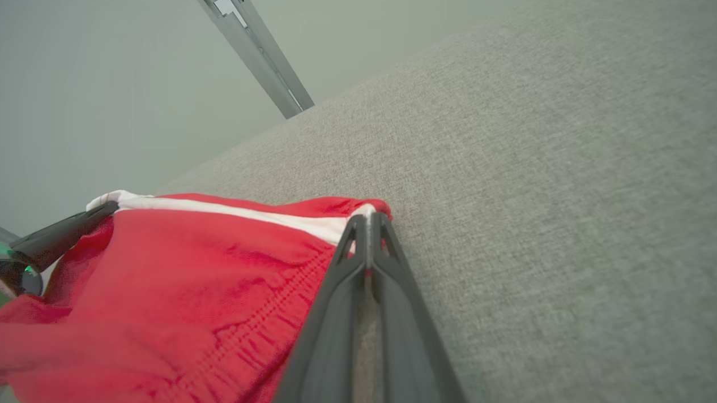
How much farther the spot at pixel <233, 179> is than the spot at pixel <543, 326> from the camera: 0.156 metres.
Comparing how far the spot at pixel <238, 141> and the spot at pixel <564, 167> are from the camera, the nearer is the spot at pixel <564, 167>.
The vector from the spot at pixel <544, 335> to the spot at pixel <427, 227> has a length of 0.054 metres.
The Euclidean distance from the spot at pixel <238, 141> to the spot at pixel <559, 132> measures 0.648 metres.
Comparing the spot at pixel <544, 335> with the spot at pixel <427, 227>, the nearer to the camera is the spot at pixel <544, 335>.
